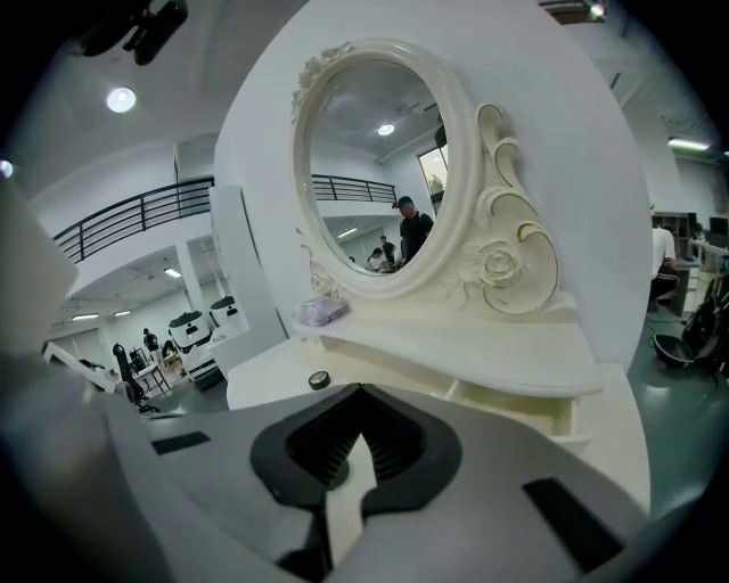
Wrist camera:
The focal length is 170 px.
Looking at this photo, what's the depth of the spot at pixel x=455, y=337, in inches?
It's 9.7 inches away.
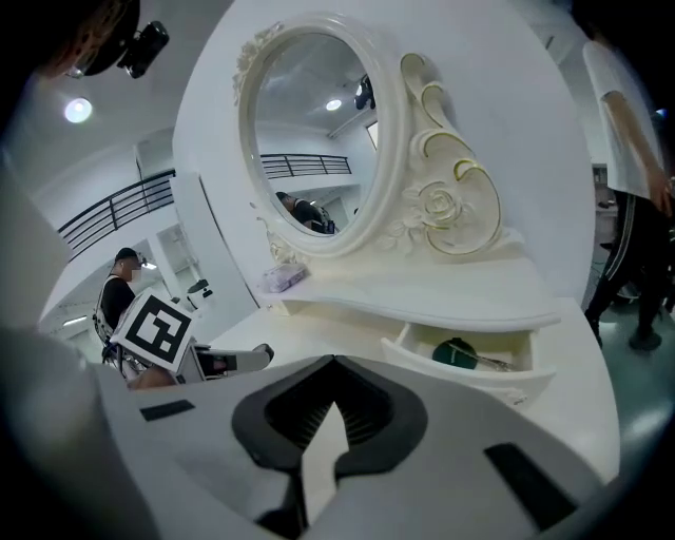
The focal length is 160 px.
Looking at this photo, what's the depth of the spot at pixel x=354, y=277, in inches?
It's 13.7 inches away.
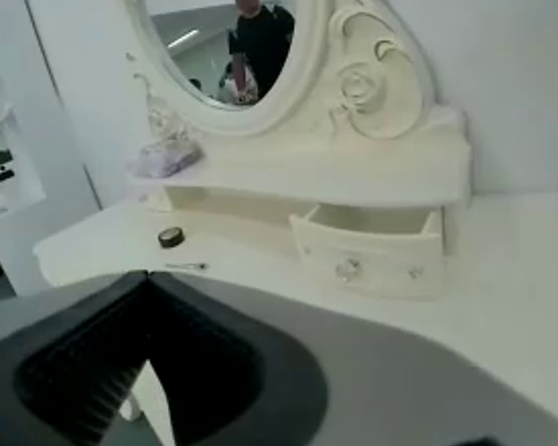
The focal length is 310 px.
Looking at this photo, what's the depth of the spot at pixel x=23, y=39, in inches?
It's 35.8 inches away.
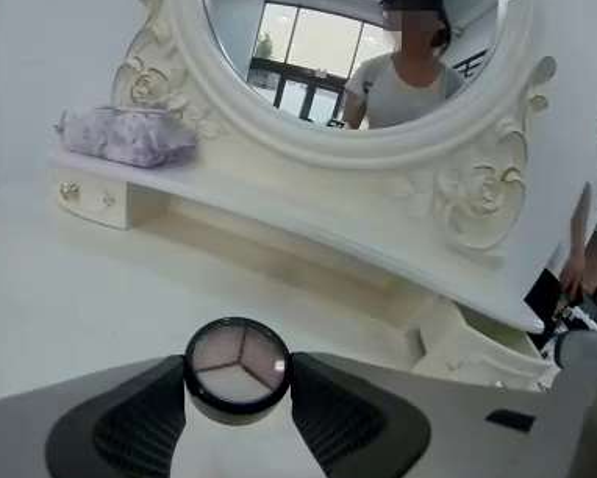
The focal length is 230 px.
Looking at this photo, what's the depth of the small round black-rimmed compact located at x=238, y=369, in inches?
It's 3.5 inches away.
